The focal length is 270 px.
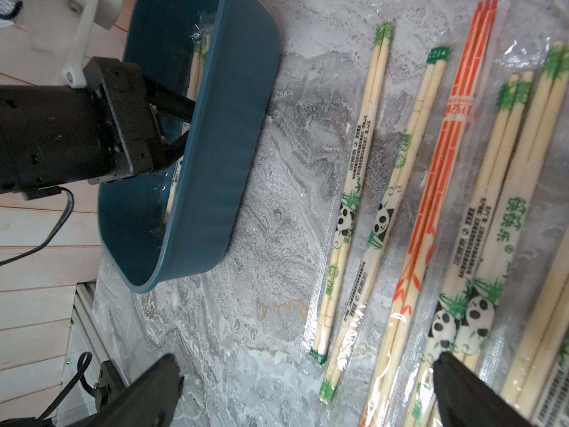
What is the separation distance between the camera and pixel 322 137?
188 mm

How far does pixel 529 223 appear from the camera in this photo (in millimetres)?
109

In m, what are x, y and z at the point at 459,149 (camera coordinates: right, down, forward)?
(0.089, -0.030, 0.128)

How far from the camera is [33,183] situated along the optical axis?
16.4 centimetres

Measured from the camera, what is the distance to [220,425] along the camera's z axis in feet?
0.804

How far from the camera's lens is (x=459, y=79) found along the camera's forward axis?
0.128 metres

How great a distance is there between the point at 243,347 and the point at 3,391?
605 millimetres

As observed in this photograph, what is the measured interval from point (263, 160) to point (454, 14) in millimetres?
153

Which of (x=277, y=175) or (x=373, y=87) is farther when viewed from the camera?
(x=277, y=175)

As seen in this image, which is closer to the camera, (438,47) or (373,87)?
(438,47)

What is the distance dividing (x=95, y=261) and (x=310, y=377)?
1.850ft

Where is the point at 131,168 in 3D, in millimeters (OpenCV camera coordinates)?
(-93, -26, 176)

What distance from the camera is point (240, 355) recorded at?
0.233m

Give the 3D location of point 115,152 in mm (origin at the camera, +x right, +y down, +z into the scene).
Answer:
(-107, -36, 184)

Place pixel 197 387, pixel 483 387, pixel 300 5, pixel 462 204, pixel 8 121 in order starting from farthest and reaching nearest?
pixel 197 387 → pixel 300 5 → pixel 8 121 → pixel 462 204 → pixel 483 387

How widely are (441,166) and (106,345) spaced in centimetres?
52.5

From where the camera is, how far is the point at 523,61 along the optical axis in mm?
114

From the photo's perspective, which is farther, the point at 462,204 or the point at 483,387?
the point at 462,204

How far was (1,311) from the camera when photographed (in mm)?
509

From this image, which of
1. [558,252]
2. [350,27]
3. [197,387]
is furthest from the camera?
[197,387]

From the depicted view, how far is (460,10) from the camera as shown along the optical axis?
0.134m

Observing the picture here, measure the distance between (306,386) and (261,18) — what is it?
24.4cm

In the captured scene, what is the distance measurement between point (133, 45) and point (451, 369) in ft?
1.080
